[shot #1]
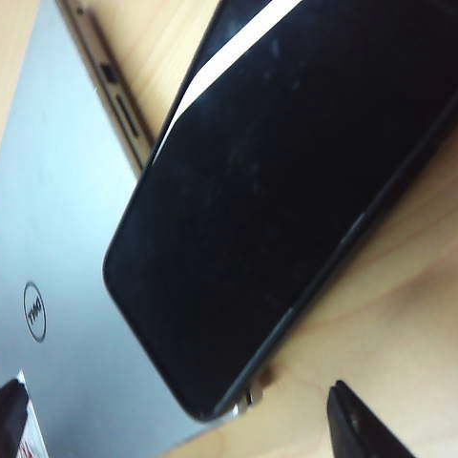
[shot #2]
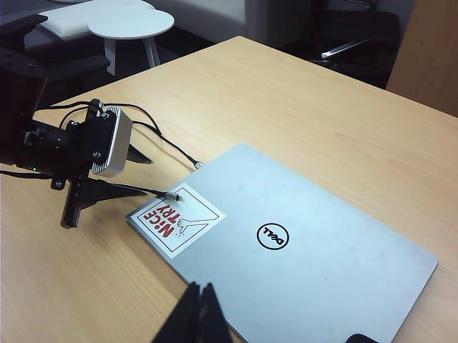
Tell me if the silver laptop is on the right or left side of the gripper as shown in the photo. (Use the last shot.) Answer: Right
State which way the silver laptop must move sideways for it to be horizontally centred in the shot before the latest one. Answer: Right
